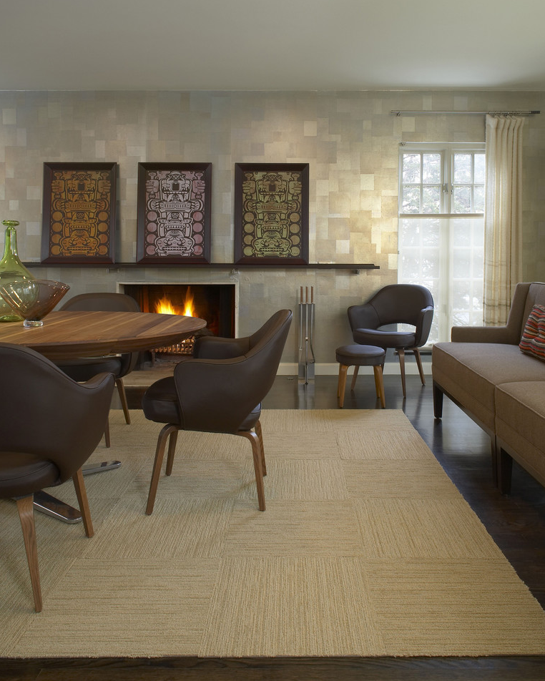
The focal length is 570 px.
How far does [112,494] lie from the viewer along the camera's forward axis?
8.73 feet

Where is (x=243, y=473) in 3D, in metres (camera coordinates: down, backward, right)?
(0.69, -2.92, -0.15)

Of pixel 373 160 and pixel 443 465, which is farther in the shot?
pixel 373 160

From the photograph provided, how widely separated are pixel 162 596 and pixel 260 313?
390cm

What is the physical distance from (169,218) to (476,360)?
3.34 m

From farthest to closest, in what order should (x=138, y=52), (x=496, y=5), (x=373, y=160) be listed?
(x=373, y=160) → (x=138, y=52) → (x=496, y=5)

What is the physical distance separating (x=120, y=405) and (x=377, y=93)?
3.75m

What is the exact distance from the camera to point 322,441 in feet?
11.3

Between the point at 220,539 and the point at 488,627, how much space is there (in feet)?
3.32

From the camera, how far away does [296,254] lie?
550 centimetres

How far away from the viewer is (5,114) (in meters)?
5.48

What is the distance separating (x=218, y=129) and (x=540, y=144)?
3102 millimetres

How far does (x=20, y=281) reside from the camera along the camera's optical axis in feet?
8.98

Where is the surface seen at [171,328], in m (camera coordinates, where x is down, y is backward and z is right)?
(-0.05, -2.64, -0.47)

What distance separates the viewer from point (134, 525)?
2.34m

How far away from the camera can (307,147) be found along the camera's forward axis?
544 centimetres

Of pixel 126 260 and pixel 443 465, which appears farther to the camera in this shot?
pixel 126 260

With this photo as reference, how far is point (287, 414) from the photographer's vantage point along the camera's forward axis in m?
4.07

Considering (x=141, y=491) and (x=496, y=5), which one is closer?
(x=141, y=491)

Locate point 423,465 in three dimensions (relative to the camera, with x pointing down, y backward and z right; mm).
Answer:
(673, -3041, 811)

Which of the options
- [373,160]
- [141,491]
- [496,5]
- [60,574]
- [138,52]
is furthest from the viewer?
[373,160]

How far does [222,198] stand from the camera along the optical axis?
5506 millimetres

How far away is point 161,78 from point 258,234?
1.63m
